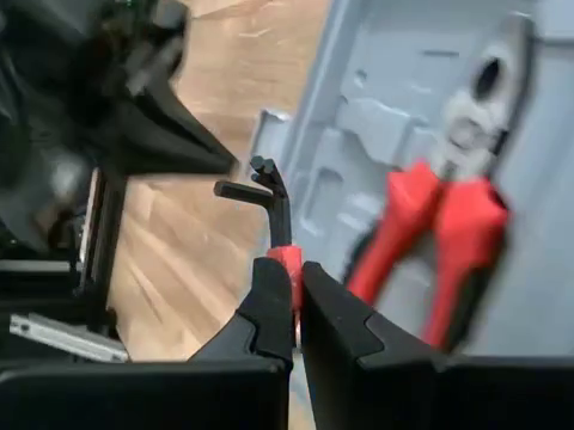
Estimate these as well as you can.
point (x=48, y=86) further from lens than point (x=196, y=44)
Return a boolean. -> False
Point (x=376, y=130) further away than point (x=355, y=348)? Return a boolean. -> True
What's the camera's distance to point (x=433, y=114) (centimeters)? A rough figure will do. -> 17 cm
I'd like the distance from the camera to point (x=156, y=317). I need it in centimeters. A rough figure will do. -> 37 cm
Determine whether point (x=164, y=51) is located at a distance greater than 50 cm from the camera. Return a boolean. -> False
